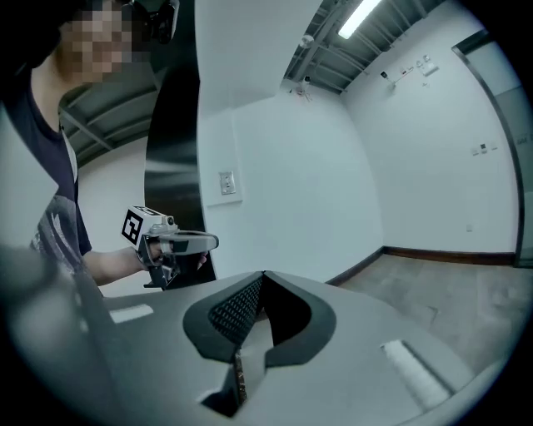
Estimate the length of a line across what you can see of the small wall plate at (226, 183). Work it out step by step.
Real size ≈ 22.2 cm
Edges: (226, 171), (228, 194)
Apparent size = √((228 - 226)² + (194 - 171)²) = 23 px
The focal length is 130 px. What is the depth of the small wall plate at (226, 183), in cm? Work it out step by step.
Distance from the camera = focal length × real size / apparent size = 130 × 22.2 / 23 = 125.5 cm
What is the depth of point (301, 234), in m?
1.316
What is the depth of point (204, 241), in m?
0.206
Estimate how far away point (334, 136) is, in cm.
162.6
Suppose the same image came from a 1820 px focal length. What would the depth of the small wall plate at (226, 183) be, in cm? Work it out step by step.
Distance from the camera = focal length × real size / apparent size = 1820 × 22.2 / 23 = 1756.7 cm
